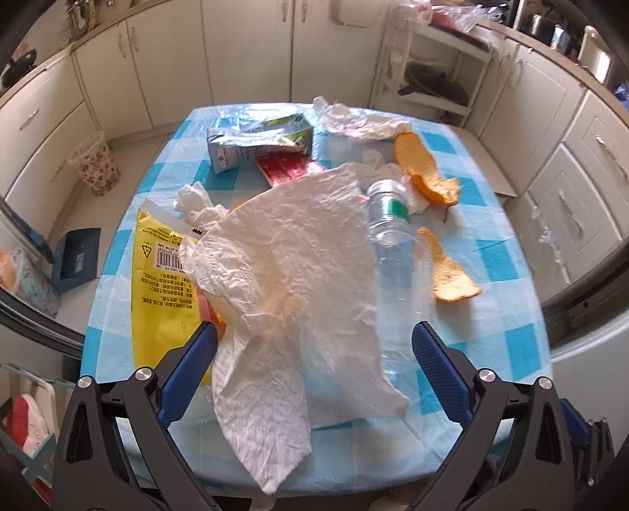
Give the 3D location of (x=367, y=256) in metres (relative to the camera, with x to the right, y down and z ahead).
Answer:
(0.026, 0.000, 0.115)

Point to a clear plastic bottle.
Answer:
[393, 244]

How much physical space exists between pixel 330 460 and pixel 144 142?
147.4 centimetres

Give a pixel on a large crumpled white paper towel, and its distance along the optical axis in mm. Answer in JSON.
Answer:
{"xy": [299, 275], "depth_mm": 141}

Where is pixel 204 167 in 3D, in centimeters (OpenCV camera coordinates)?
(-13.5, -10.9, 26.6)

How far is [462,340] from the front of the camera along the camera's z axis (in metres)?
0.178

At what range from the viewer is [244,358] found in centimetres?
11.5

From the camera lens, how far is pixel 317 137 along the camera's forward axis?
1.024 ft

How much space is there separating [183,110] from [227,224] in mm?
1199

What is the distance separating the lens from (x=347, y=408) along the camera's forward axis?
146mm

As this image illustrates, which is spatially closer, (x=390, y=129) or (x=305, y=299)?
(x=305, y=299)

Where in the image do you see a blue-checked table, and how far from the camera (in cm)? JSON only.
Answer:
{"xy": [511, 334], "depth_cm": 17.7}

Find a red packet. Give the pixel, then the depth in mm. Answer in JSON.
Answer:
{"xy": [287, 167], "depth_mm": 259}

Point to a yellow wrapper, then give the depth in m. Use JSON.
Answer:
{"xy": [157, 283], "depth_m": 0.119}

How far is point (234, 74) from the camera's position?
31.23 inches

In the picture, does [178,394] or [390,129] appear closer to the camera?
[178,394]

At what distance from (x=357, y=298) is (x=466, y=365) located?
0.200 feet

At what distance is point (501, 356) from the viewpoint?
0.166m

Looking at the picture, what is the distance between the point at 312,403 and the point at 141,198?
0.932 feet

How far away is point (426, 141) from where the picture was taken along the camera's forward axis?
33.7 cm

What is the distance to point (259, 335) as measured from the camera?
128 mm

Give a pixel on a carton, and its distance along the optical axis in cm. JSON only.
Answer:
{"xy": [260, 142], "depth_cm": 24.3}

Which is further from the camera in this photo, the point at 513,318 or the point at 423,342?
the point at 513,318
